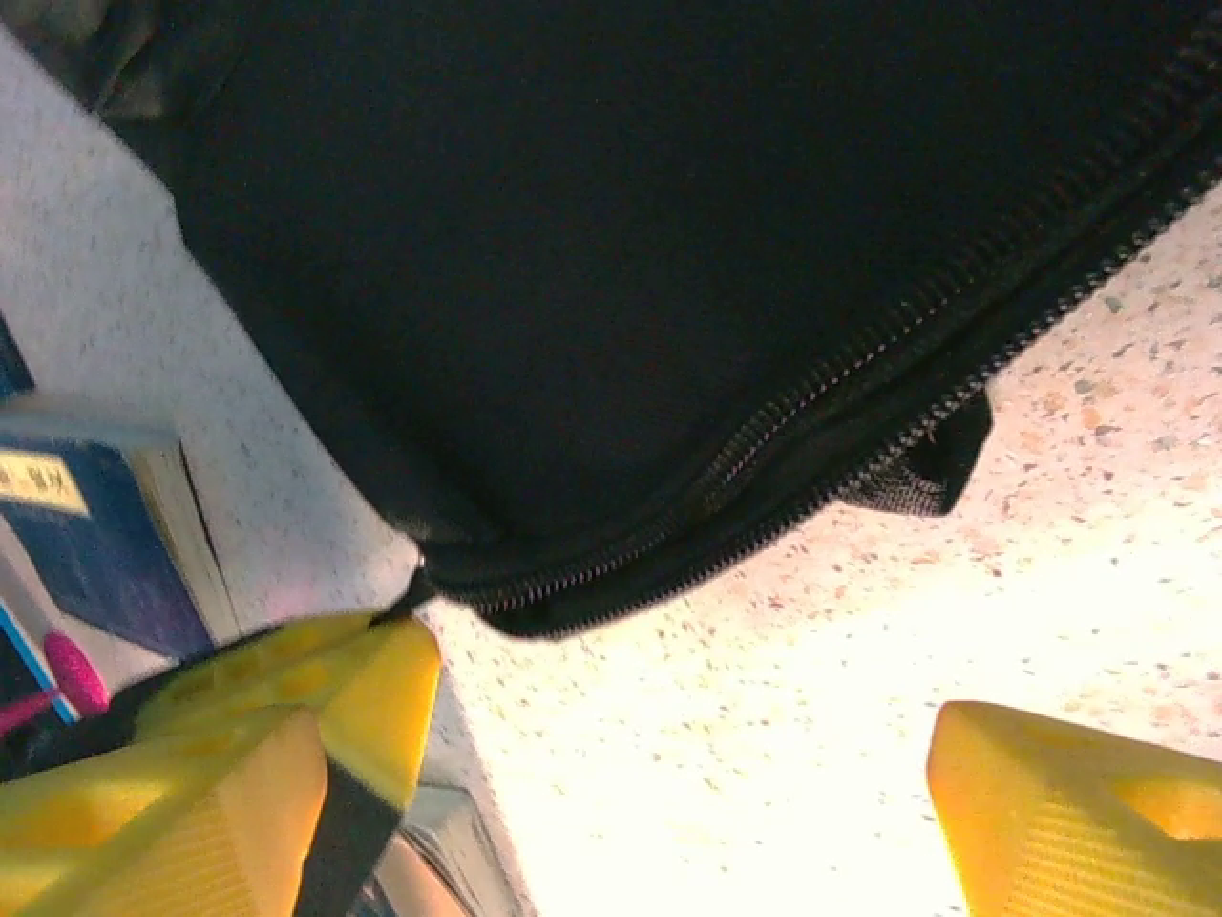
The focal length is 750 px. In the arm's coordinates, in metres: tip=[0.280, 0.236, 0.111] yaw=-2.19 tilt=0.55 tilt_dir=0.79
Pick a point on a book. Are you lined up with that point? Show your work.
Book: at (440, 868)
Where the gripper would land: (848, 476)
Error right in the picture ≈ -0.138 m
Error up in the picture ≈ -0.189 m
Picture right, in the arm's axes = (cos(yaw), sin(yaw)) = (cos(-2.19), sin(-2.19)) = (-0.580, -0.814)
Picture up, in the arm's axes = (-sin(yaw), cos(yaw)) = (0.814, -0.580)
Move = error right * picture right + error up * picture up = -0.138 * (-0.580, -0.814) + (-0.189) * (0.814, -0.580) = (-0.074, 0.222) m
Goal = tip + move = (0.280, 0.236) + (-0.074, 0.222) = (0.206, 0.458) m
Length of the move = sqrt((-0.074)^2 + 0.222^2) = 0.234 m
Lined up (within 0.02 m)? 0.234 >= 0.02, so no
